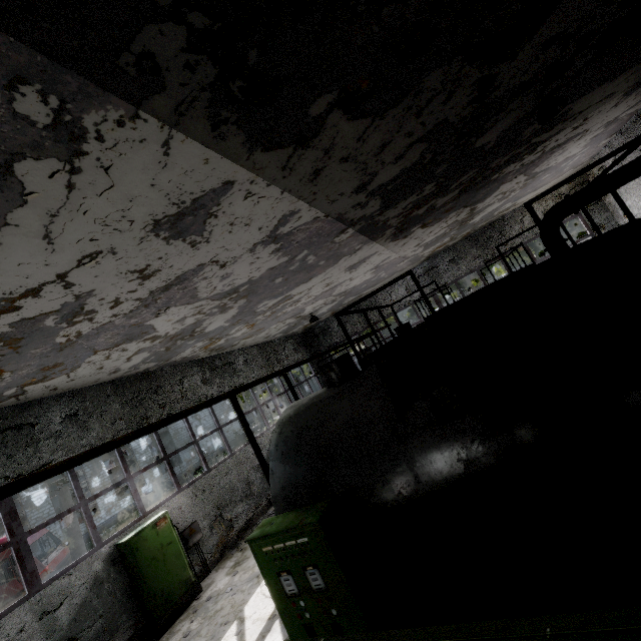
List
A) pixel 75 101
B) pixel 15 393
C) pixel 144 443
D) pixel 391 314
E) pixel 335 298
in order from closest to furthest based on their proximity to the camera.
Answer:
pixel 75 101, pixel 15 393, pixel 335 298, pixel 391 314, pixel 144 443

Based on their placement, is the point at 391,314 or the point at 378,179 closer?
the point at 378,179

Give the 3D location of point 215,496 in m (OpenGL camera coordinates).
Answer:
(-3.78, -6.35, -11.58)

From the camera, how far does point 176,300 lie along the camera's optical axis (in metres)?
7.11

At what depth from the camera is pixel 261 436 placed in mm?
14867

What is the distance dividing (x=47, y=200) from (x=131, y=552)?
9180 mm

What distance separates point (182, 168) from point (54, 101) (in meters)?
1.31

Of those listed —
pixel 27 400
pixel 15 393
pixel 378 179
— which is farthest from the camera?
pixel 27 400

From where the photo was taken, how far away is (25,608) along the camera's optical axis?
6.83 meters

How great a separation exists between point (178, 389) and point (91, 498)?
4.41 meters

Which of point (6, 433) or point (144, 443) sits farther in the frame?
point (144, 443)

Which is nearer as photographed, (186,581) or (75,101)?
(75,101)

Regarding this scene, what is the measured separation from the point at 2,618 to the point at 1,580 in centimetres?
893

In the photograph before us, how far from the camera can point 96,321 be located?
6.16 m

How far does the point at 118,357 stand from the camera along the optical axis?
344 inches

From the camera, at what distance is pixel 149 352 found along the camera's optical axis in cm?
966

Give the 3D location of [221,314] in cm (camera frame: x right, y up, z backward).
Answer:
(-298, 17, -968)

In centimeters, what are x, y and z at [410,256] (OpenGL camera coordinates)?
(437, 310, -1561)

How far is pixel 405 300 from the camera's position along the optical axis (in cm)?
1995

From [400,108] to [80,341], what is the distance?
732 centimetres

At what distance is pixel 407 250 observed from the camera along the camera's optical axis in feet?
45.8

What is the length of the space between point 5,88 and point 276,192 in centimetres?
322

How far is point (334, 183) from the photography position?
18.5ft
